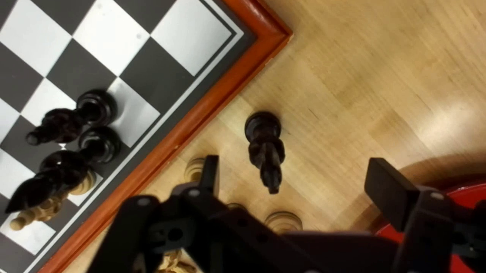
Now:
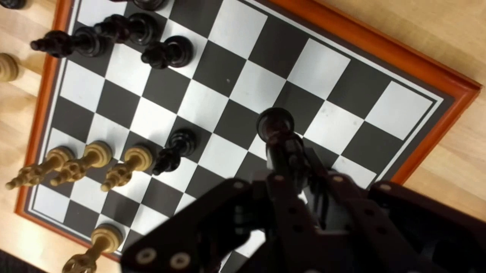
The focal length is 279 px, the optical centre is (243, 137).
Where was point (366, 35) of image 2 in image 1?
out of view
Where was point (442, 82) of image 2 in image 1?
[247, 10]
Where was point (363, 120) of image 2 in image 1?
[149, 34]
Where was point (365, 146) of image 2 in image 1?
[150, 72]
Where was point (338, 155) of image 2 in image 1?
[115, 76]
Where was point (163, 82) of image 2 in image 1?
out of view
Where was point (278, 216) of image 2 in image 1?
on the gripper
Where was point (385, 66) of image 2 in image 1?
out of view
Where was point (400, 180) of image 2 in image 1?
[188, 129]
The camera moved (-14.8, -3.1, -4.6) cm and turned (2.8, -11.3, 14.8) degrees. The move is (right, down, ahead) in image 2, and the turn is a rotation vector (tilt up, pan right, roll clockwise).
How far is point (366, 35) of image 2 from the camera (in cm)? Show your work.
Same point in image 1: out of view, so can't triangulate
Depth ≈ 23.1 cm
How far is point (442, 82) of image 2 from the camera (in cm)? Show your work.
Same point in image 1: (247, 10)
Lens distortion: small
Corrected for the turn = (247, 10) rotated by (-2.8, 11.3, -14.8) degrees = (271, 21)
Disparity in x = 271 − 442 = -171 px
Pixels from centre = 271 − 243 = 28 px
Depth = (focal length × move right − pixels from centre × move ahead) ÷ disparity = (279 × (-14.8) − 28 × (-4.6)) ÷ (-171) = (-4129.2 − (-128.8)) ÷ (-171) = -4000.4 ÷ (-171) = 23.4 cm
